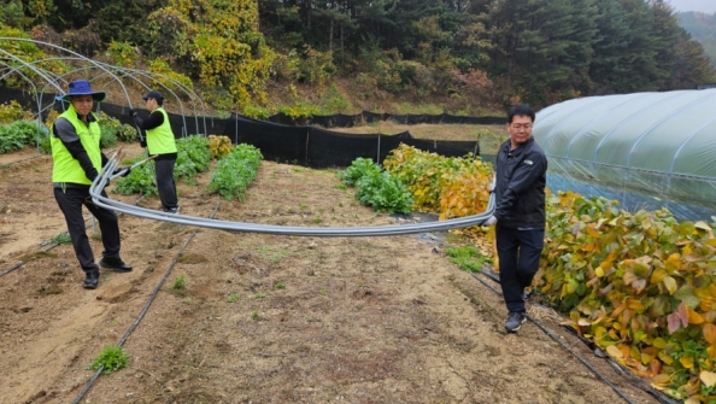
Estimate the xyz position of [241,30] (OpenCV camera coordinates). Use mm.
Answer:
(-5744, -8447, 22630)

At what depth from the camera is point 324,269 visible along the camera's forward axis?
4.99 meters

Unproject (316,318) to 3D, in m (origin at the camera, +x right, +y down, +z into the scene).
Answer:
(-0.34, 0.96, 3.82)

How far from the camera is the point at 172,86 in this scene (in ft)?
61.2

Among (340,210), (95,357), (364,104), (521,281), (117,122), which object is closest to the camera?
(95,357)

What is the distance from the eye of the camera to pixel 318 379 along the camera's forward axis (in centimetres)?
300

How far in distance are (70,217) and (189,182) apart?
4.81m

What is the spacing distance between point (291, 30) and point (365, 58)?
5009 mm

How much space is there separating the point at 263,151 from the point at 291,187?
15.7 ft

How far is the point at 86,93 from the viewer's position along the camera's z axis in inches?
151

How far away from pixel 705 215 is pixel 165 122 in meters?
7.17

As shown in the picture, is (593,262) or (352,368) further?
(593,262)

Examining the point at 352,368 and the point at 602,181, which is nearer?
the point at 352,368

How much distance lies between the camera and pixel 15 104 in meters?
13.9

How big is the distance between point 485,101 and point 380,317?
106 feet

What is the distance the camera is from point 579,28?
35.6 m

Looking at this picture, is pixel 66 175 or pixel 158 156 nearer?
pixel 66 175

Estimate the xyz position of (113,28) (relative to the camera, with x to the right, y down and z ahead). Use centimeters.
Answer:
(-1101, -783, 2064)

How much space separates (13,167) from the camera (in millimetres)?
8696

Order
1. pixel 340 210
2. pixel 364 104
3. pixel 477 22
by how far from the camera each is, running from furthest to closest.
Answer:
pixel 477 22 > pixel 364 104 > pixel 340 210

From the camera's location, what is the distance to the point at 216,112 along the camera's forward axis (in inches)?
794

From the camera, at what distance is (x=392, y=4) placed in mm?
30759

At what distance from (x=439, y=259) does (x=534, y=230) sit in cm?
208
